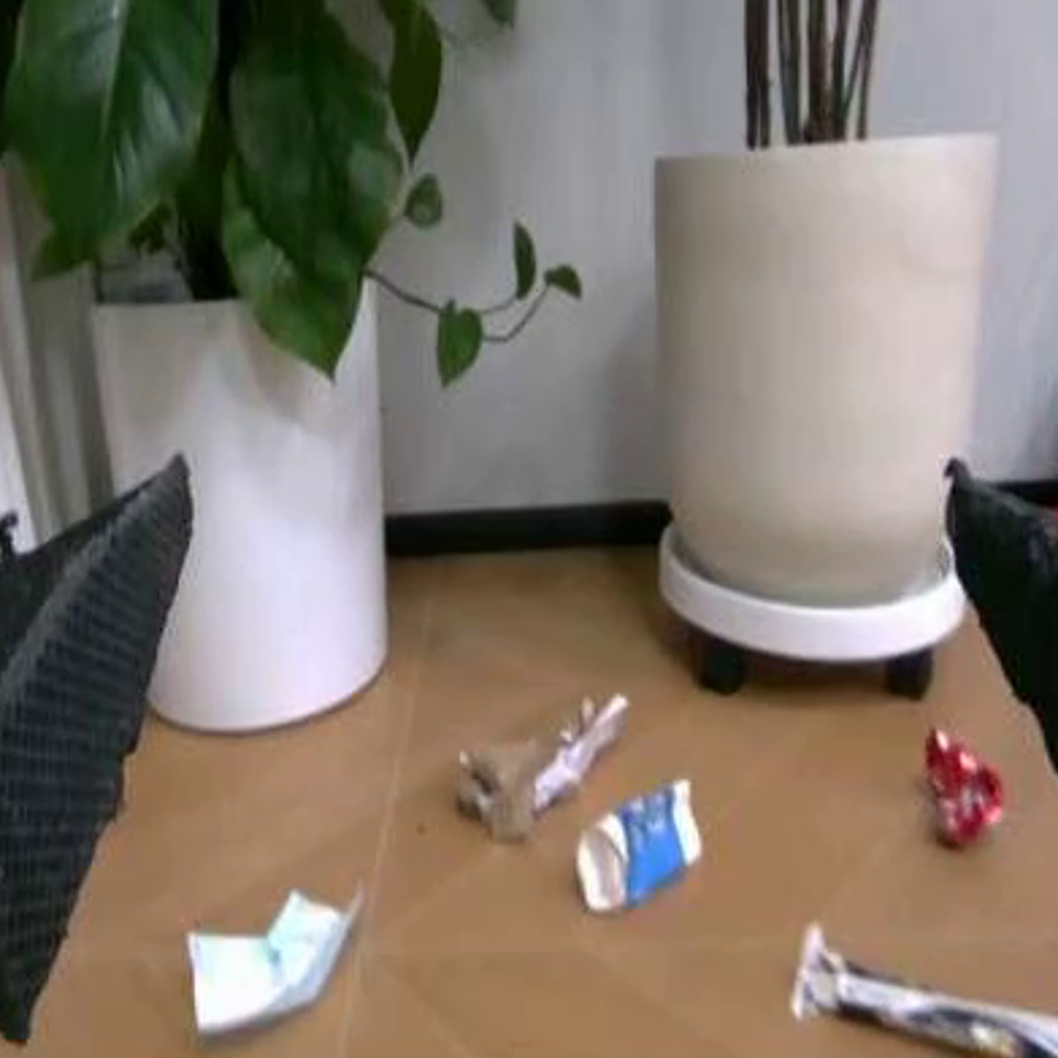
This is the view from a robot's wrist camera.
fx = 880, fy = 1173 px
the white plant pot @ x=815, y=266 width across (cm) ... 36.2
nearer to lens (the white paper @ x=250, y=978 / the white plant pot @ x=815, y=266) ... white paper
